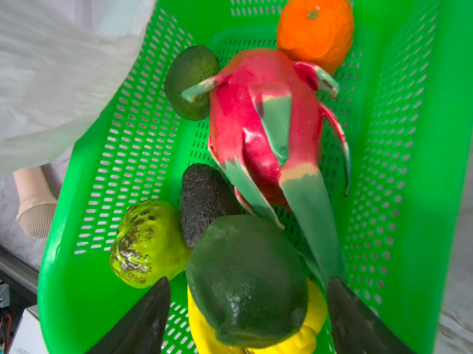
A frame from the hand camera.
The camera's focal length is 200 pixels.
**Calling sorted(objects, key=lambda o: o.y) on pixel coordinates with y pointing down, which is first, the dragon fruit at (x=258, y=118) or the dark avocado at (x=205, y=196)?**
The dragon fruit

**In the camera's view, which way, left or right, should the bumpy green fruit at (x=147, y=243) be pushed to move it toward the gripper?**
Right

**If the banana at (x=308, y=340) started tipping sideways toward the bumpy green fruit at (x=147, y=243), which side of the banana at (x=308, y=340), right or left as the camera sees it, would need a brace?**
Left

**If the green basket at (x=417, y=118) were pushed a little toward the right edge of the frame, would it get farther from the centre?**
Yes

